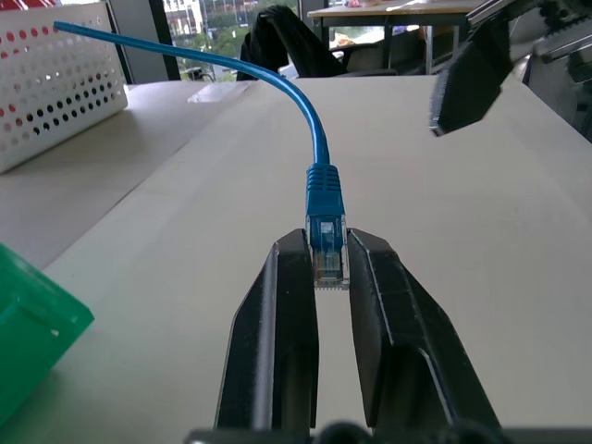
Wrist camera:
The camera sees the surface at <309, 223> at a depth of 10 centimeters.
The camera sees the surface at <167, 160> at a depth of 37 centimeters.
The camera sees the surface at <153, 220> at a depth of 28 centimeters.
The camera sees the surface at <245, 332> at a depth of 7 centimeters.
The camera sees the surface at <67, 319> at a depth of 15 centimeters.
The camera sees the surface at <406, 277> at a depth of 7 centimeters.
